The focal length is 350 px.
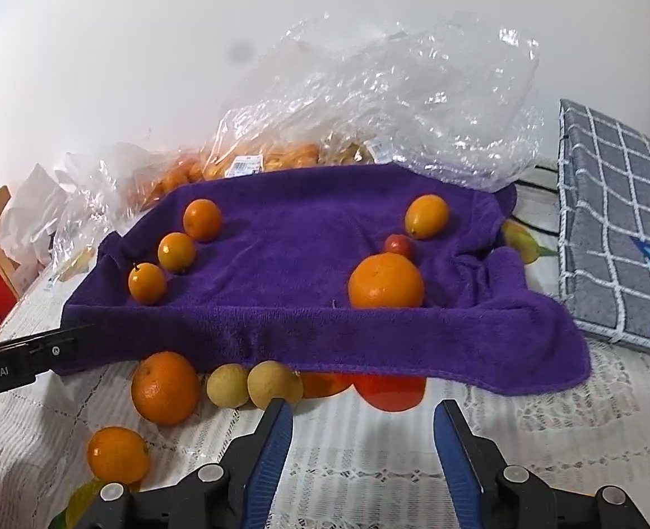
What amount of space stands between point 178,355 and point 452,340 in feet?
0.48

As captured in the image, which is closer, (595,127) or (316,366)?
(316,366)

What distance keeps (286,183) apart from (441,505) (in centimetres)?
31.3

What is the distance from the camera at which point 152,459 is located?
15.1cm

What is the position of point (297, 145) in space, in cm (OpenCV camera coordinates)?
(-3.7, -15.3, 42.0)

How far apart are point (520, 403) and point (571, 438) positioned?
3.4cm

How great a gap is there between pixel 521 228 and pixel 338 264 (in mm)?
169

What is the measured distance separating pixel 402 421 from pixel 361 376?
3.6cm

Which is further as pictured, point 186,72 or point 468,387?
point 186,72

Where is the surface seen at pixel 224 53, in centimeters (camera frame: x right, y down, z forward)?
(-16.1, -33.1, 44.8)

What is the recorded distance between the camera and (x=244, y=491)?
0.215 feet

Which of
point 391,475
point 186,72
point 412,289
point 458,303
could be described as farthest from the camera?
point 186,72

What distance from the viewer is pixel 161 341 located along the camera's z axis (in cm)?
19.5

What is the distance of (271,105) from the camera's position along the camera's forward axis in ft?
1.43

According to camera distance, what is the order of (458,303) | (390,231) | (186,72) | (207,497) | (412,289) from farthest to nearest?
(186,72) → (390,231) → (458,303) → (412,289) → (207,497)

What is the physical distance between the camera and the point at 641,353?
0.463 feet

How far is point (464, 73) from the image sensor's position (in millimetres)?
271

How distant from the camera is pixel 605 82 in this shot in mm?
337

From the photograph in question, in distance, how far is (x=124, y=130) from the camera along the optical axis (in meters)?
0.55

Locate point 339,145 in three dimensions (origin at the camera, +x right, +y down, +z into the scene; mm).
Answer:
(15, -142, 392)

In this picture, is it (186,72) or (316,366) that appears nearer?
(316,366)

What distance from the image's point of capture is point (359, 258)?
24.9 centimetres

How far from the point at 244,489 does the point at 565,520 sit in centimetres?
7.8
